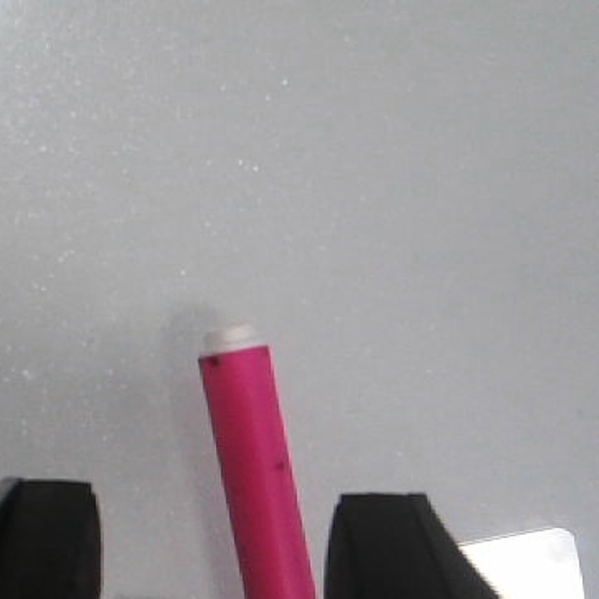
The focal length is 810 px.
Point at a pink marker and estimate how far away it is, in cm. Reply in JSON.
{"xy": [235, 362], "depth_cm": 16.8}
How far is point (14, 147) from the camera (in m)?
0.181
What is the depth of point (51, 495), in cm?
11.3
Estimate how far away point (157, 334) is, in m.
0.182
